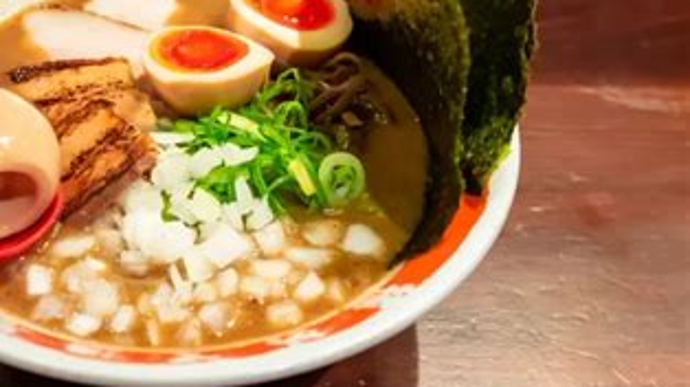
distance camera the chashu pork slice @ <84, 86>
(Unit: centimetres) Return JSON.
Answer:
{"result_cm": 58.4}
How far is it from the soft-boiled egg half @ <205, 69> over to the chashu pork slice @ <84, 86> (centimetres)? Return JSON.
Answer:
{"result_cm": 4.3}
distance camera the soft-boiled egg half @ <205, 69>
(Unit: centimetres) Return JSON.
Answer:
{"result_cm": 58.7}
